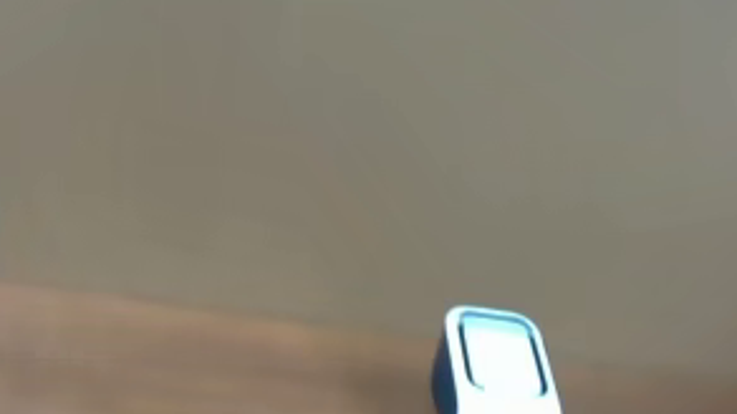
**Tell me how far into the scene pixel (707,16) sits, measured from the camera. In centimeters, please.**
~73.1 centimeters.

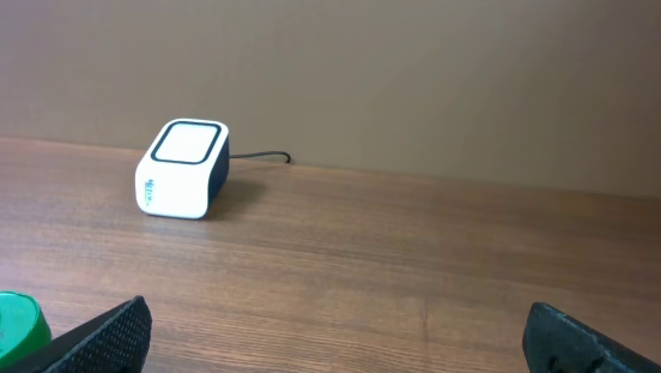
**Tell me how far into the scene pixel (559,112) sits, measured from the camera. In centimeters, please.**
~56.7 centimeters.

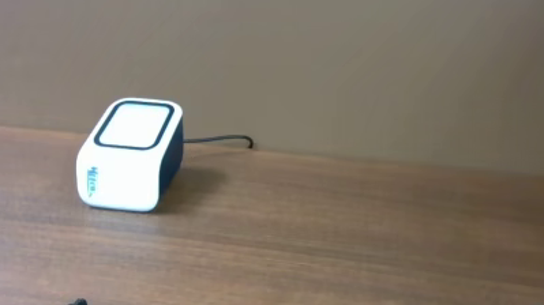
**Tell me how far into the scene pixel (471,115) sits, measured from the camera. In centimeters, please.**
~58.2 centimeters.

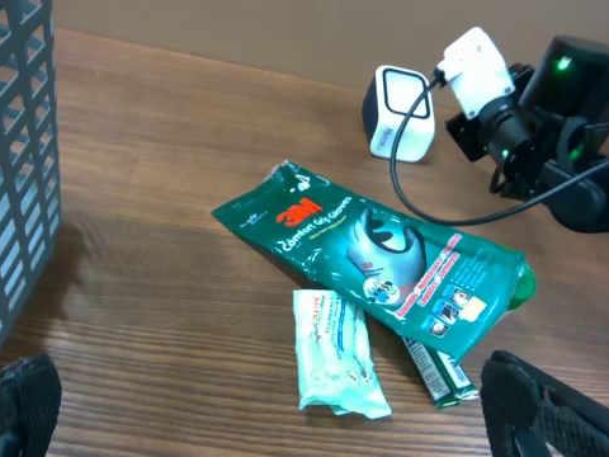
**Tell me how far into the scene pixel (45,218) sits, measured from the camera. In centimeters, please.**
~31.2 centimeters.

